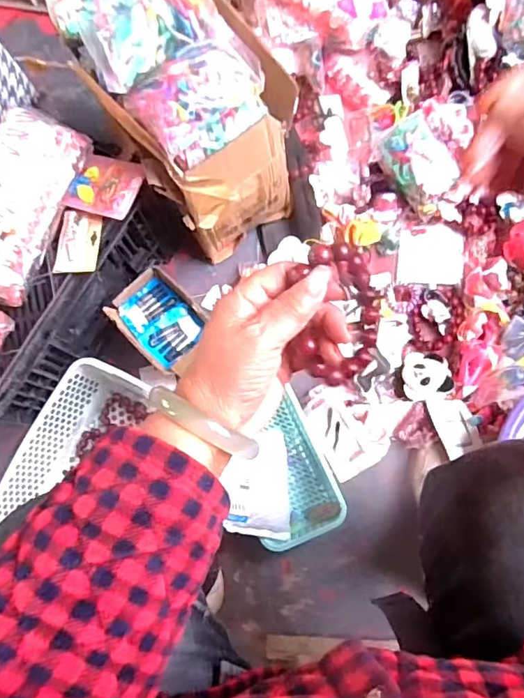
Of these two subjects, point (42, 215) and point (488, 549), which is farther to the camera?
point (42, 215)

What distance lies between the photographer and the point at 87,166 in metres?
0.689

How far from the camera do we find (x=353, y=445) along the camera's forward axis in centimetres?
73.8

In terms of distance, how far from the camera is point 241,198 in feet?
2.300

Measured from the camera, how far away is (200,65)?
1.979 ft

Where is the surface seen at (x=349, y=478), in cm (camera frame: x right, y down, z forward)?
(12.4, 18.5, 72.5)

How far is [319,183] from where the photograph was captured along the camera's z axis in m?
0.839

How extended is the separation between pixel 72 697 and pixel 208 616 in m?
0.176

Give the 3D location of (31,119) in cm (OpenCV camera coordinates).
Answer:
(-27.4, -27.0, 64.2)

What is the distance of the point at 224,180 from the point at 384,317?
12.80 inches

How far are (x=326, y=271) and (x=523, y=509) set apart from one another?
18.8 centimetres

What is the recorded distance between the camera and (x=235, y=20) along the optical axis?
64.5 cm

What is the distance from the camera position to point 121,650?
9.84 inches

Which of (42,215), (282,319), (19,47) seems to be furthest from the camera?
(19,47)

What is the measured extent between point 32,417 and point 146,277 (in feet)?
0.843

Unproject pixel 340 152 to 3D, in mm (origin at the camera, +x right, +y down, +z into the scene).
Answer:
(123, -303, 840)

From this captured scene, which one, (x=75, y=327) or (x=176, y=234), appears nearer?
(x=75, y=327)

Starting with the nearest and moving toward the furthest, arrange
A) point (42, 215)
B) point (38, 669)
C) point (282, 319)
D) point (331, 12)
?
point (38, 669) → point (282, 319) → point (42, 215) → point (331, 12)

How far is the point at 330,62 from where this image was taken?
0.928m

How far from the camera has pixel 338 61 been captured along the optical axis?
36.38 inches

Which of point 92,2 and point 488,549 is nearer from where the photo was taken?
point 488,549

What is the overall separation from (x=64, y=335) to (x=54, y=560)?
1.633 ft

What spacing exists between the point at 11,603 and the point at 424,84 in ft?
2.972
